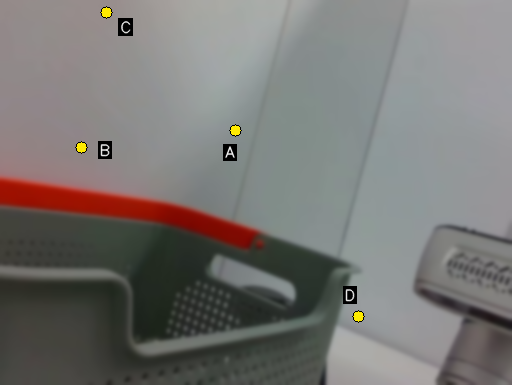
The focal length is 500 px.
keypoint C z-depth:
474 millimeters
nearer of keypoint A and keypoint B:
Keypoint B
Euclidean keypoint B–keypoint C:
130 millimeters
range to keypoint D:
986 millimeters
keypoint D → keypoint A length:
509 millimeters
